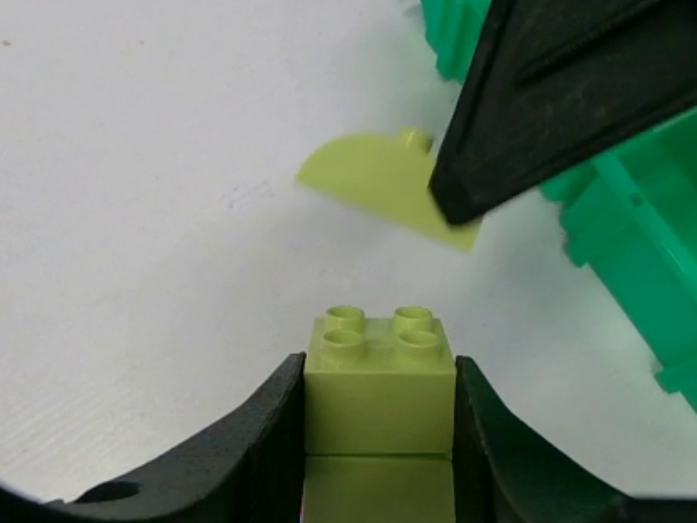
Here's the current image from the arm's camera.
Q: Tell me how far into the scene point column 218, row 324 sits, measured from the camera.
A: 35.6 centimeters
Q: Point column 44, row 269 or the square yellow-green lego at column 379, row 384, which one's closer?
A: the square yellow-green lego at column 379, row 384
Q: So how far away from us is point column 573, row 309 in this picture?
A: 37.4 centimeters
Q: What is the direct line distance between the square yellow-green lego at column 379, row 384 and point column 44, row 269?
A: 28.5 centimeters
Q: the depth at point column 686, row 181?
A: 40.9 centimeters
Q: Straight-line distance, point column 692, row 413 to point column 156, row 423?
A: 29.3 centimeters
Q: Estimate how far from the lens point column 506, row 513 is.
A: 6.7 centimeters
